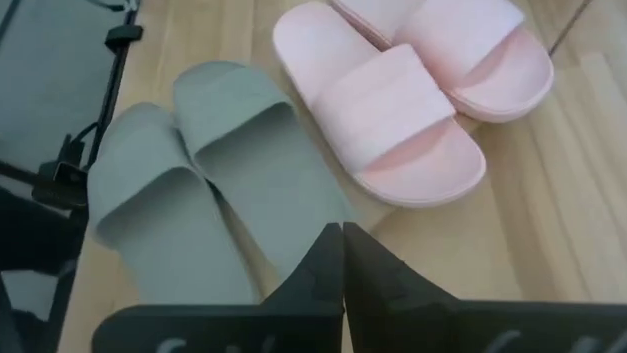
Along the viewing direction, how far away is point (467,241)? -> 11.6 inches
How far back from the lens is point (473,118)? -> 11.4 inches
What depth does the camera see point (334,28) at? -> 12.7 inches
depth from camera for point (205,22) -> 18.9 inches
